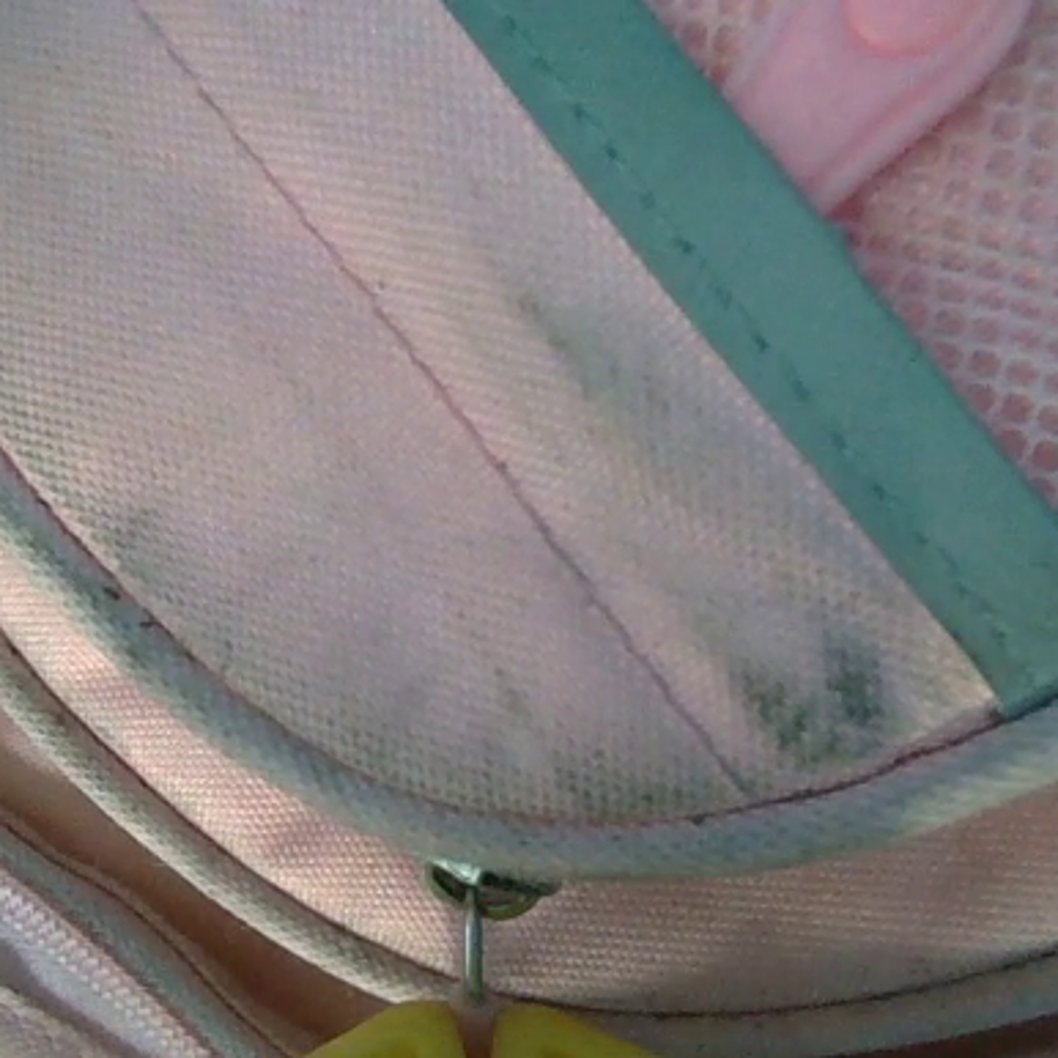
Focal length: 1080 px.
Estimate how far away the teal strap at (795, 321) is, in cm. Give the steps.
Physical size ≈ 1.0 cm
Endpoints: (734, 371), (858, 271)
Size in pixels = sqrt((858 - 734)^2 + (371 - 271)^2) = 159 px
Distance from the camera = focal length * physical size / size in pixels = 1080 * 1.0 / 159 = 6.8 cm
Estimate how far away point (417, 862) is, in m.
0.092
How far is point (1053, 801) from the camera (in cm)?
8.0
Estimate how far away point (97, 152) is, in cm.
8.7
